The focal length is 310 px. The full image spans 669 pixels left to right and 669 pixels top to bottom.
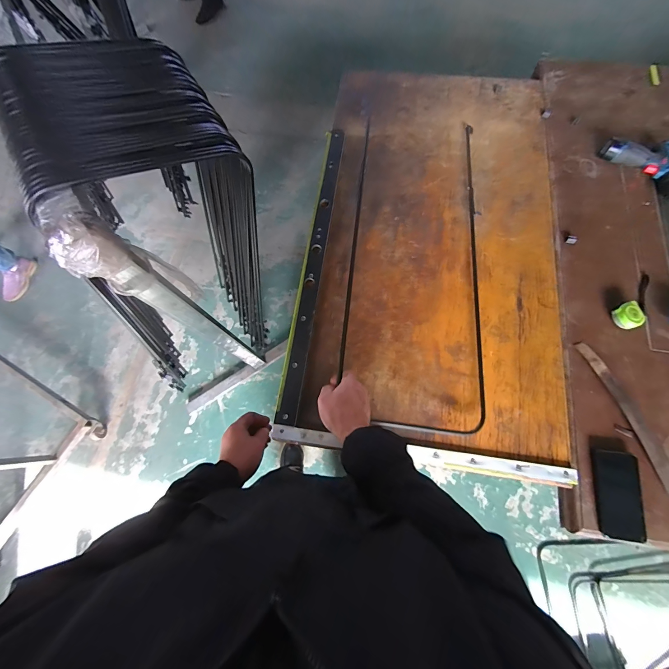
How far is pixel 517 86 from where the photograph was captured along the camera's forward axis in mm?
983

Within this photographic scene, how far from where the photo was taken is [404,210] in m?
0.857

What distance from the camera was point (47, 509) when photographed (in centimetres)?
130.7

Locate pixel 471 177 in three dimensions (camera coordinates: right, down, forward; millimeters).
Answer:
(390, -448, 874)

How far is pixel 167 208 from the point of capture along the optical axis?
67.96 inches

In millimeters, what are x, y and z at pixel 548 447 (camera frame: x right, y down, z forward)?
(457, 242, 654)

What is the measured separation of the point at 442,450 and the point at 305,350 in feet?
1.242

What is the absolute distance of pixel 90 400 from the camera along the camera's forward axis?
151.3 cm

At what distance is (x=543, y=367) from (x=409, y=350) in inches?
12.17

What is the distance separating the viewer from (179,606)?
209 millimetres

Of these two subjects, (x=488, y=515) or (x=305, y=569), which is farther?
(x=488, y=515)

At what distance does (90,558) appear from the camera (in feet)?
1.088

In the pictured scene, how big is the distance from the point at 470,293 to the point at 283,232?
4.099 ft

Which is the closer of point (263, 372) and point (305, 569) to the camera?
point (305, 569)

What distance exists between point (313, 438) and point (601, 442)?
0.622 metres

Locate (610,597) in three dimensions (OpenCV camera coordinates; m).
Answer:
(1.078, 1.028, 1.193)

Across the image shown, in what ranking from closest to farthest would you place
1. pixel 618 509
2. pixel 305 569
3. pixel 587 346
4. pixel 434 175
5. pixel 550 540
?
pixel 305 569
pixel 618 509
pixel 587 346
pixel 434 175
pixel 550 540

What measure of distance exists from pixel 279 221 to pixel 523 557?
1.967 meters

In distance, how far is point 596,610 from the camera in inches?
46.45

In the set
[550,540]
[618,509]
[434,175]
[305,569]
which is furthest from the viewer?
[550,540]

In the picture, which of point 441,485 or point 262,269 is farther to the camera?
point 262,269

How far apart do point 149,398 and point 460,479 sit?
149.0 centimetres

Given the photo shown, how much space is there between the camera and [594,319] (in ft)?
2.412
